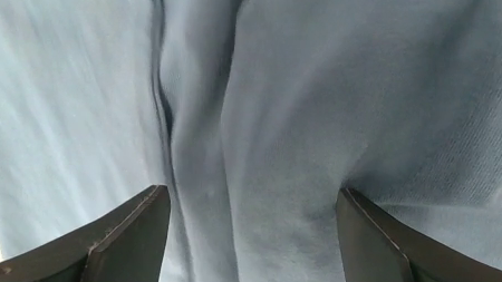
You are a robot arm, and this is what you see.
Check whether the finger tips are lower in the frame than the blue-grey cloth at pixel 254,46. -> yes
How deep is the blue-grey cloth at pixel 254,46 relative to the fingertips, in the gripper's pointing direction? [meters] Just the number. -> 0.026
